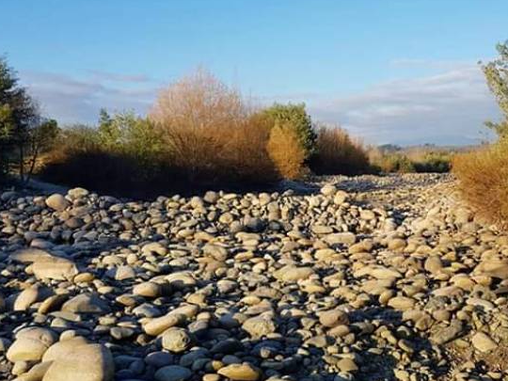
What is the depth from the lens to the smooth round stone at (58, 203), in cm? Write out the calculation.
Edges: (45, 202), (69, 202)
Physical span across the line of sight ≈ 36.7 cm
Span in pixels = 69 - 45 = 24 px
Focal length ≈ 650 px
Depth = focal length * physical span / span in pixels = 650 * 36.7 / 24 = 994.0 cm
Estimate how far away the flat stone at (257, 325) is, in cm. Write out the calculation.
Edges: (242, 330), (274, 319)
Physical span across the line of sight ≈ 25.5 cm
Span in pixels = sqrt((274 - 242)^2 + (330 - 319)^2) = 34 px
Depth = focal length * physical span / span in pixels = 650 * 25.5 / 34 = 487.5 cm
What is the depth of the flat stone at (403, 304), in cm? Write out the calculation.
Edges: (388, 300), (414, 306)
Physical span across the line of sight ≈ 23.0 cm
Span in pixels = sqrt((414 - 388)^2 + (306 - 300)^2) = 27 px
Depth = focal length * physical span / span in pixels = 650 * 23.0 / 27 = 553.7 cm
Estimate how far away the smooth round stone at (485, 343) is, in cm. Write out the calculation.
Edges: (475, 333), (493, 350)
Physical span across the line of sight ≈ 19.1 cm
Span in pixels = sqrt((493 - 475)^2 + (350 - 333)^2) = 25 px
Depth = focal length * physical span / span in pixels = 650 * 19.1 / 25 = 496.6 cm
